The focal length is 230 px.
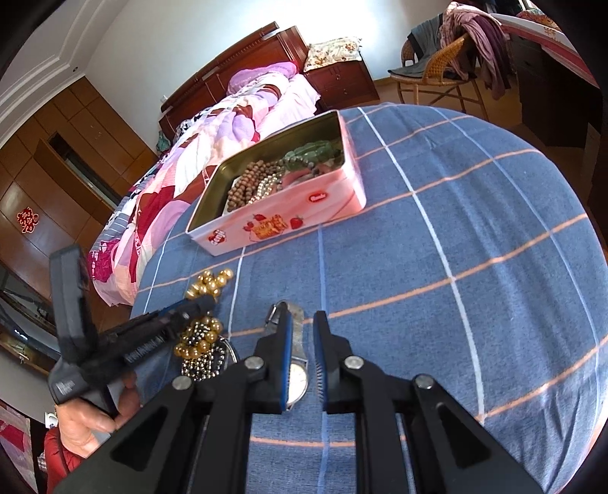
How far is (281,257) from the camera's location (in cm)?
21.6

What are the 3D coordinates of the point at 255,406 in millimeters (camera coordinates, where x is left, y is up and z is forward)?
(13, -48, 64)

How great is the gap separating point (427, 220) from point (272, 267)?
0.462 feet

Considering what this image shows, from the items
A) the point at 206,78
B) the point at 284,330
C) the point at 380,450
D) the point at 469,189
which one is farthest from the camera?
the point at 206,78

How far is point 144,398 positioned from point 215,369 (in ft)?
0.421

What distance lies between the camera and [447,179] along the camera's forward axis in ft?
0.540

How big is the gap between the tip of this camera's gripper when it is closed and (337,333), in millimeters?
35

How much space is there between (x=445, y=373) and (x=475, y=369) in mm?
19

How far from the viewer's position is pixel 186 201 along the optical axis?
619 millimetres

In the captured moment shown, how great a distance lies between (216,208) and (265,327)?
0.203m

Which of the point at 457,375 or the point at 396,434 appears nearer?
the point at 396,434

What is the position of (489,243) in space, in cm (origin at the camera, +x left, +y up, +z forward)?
(-13.2, 1.1, 11.9)

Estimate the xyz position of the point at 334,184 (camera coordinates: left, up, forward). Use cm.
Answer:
(-3.0, 6.0, 17.9)

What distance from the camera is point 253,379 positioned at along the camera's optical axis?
0.235ft

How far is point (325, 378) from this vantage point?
0.240ft

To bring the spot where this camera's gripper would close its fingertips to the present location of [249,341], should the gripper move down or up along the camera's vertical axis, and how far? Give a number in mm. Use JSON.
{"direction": "down", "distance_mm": 31}

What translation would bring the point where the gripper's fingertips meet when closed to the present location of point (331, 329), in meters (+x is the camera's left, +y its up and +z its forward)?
(-0.022, -0.011, 0.024)

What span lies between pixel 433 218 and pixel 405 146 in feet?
0.352

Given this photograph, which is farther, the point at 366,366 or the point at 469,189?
the point at 469,189

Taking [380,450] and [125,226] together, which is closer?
[380,450]

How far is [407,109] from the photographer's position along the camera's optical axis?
23.9 centimetres

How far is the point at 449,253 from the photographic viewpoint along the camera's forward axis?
0.442ft

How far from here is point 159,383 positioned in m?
0.198

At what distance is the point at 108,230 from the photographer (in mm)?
1027

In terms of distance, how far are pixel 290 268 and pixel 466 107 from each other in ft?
5.521

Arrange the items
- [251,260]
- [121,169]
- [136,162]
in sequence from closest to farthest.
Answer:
[251,260] → [121,169] → [136,162]

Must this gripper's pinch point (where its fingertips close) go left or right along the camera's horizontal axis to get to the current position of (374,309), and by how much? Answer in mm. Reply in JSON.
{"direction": "right", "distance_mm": 50}
